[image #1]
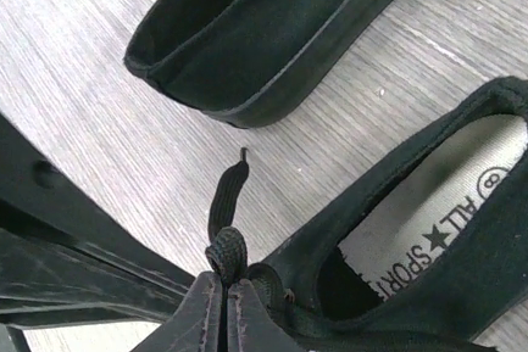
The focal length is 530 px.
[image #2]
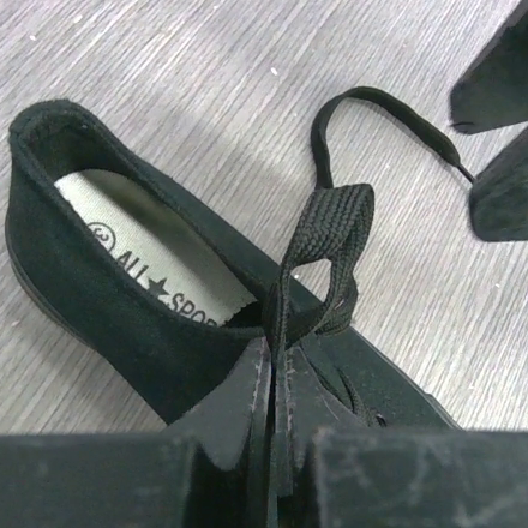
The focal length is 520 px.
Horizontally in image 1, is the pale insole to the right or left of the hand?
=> right
